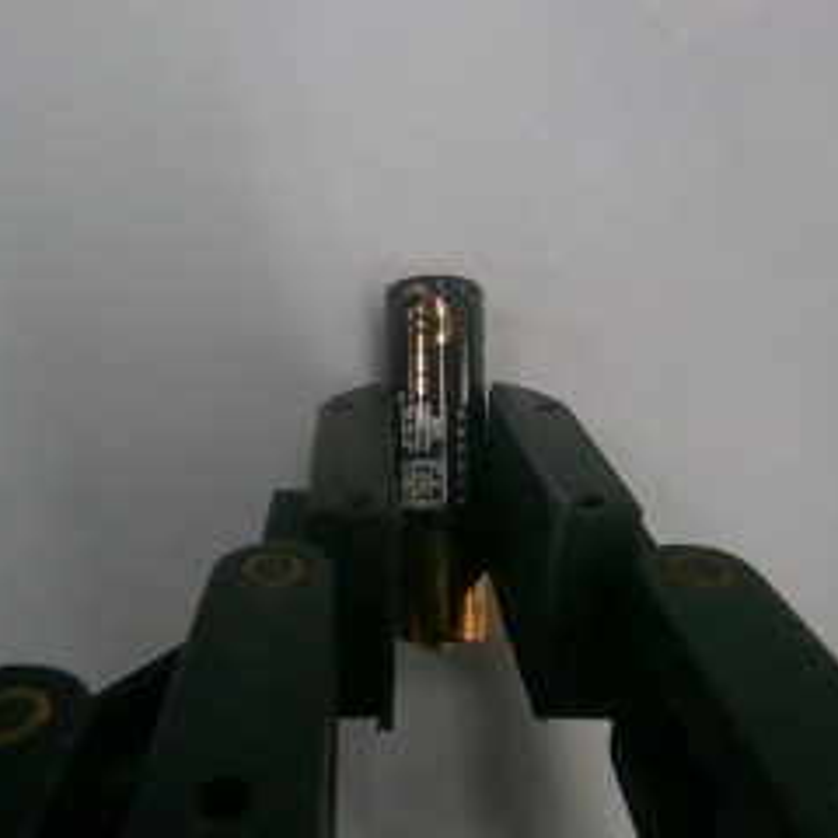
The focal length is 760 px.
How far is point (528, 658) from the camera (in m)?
0.079
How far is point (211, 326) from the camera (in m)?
0.118
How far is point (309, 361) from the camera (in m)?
0.116
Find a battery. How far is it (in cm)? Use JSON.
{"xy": [434, 305], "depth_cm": 9.2}
